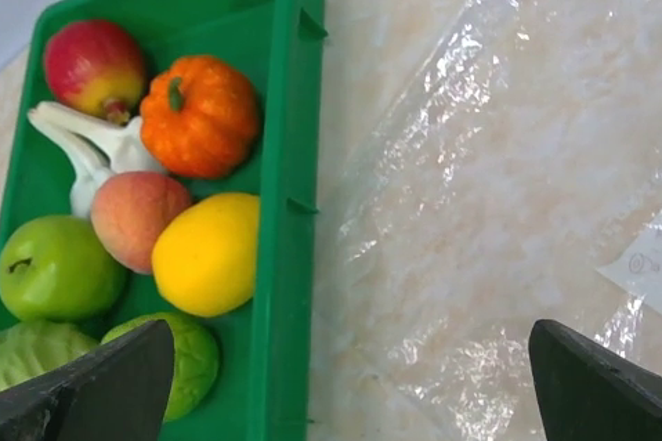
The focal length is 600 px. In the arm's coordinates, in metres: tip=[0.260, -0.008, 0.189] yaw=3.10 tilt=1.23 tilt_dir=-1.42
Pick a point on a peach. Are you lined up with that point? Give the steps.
Peach: pixel (140, 201)
Spot straight below the gripper: (521, 385)
Gap right in the image ≈ -0.215 m
Gap up in the image ≈ 0.116 m
Image right, in the arm's axes = (cos(yaw), sin(yaw)) = (cos(3.10), sin(3.10)) = (-0.999, 0.042)
Image up, in the arm's axes = (-sin(yaw), cos(yaw)) = (-0.042, -0.999)
Move = gap right * image right + gap up * image up = -0.215 * (-0.999, 0.042) + 0.116 * (-0.042, -0.999) = (0.210, -0.125) m
Goal = tip + move = (0.260, -0.008) + (0.210, -0.125) = (0.470, -0.133) m
Length of the move = sqrt(0.210^2 + (-0.125)^2) = 0.244 m
Lined up (within 0.02 m)? 0.244 >= 0.02, so no
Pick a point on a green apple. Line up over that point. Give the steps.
Green apple: pixel (58, 274)
Spot straight below the gripper: (521, 385)
Gap right in the image ≈ -0.275 m
Gap up in the image ≈ 0.074 m
Image right, in the arm's axes = (cos(yaw), sin(yaw)) = (cos(3.10), sin(3.10)) = (-0.999, 0.042)
Image up, in the arm's axes = (-sin(yaw), cos(yaw)) = (-0.042, -0.999)
Move = gap right * image right + gap up * image up = -0.275 * (-0.999, 0.042) + 0.074 * (-0.042, -0.999) = (0.272, -0.085) m
Goal = tip + move = (0.260, -0.008) + (0.272, -0.085) = (0.532, -0.093) m
Length of the move = sqrt(0.272^2 + (-0.085)^2) = 0.285 m
Lined up to begin with (within 0.02 m)? 0.285 >= 0.02, so no
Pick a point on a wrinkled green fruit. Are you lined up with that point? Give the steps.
Wrinkled green fruit: pixel (35, 346)
Spot straight below the gripper: (521, 385)
Gap right in the image ≈ -0.270 m
Gap up in the image ≈ 0.026 m
Image right, in the arm's axes = (cos(yaw), sin(yaw)) = (cos(3.10), sin(3.10)) = (-0.999, 0.042)
Image up, in the arm's axes = (-sin(yaw), cos(yaw)) = (-0.042, -0.999)
Move = gap right * image right + gap up * image up = -0.270 * (-0.999, 0.042) + 0.026 * (-0.042, -0.999) = (0.269, -0.037) m
Goal = tip + move = (0.260, -0.008) + (0.269, -0.037) = (0.529, -0.045) m
Length of the move = sqrt(0.269^2 + (-0.037)^2) = 0.272 m
Lined up (within 0.02 m)? 0.272 >= 0.02, so no
